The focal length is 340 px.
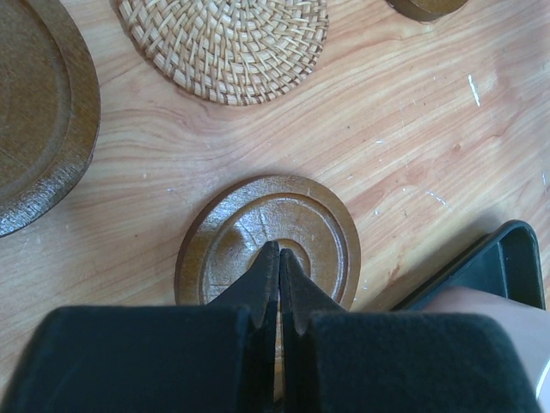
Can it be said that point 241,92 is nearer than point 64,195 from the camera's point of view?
No

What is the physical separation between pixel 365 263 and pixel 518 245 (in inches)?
6.30

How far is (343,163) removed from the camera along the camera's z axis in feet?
0.667

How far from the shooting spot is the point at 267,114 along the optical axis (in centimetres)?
17.5

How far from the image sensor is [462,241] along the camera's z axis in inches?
10.75

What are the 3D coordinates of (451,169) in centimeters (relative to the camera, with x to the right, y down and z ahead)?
(13.1, -3.1, 25.5)

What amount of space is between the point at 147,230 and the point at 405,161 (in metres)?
0.170

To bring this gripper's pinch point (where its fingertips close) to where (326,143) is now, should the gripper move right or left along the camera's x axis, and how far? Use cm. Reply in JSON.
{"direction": "right", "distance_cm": 2.7}

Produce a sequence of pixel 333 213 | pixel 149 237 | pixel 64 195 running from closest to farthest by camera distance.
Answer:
pixel 64 195, pixel 149 237, pixel 333 213

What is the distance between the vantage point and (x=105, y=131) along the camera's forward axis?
5.50 inches

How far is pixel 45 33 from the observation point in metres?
0.121

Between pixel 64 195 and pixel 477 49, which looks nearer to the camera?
pixel 64 195

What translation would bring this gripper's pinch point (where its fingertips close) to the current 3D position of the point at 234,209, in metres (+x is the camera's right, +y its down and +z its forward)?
(-0.022, -0.019, 0.014)

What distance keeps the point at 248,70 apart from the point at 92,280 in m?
0.119

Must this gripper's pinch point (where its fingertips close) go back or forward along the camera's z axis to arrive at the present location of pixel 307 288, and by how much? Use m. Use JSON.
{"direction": "back", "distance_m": 0.056}

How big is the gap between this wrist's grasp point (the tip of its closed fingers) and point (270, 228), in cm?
2.8

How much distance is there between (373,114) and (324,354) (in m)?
0.201

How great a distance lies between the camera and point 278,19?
165 mm

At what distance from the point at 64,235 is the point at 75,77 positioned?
0.207 ft

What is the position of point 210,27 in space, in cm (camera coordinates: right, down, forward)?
(-3.2, -8.2, 15.0)

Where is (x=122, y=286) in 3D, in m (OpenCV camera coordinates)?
(-0.071, 0.035, 0.151)

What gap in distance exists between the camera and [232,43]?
0.156m

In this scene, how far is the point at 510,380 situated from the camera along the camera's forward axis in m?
0.030

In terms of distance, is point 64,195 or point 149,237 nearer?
point 64,195

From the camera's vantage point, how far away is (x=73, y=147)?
0.127 metres

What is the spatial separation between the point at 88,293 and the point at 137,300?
0.021m

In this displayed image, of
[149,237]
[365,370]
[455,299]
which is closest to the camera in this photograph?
[365,370]
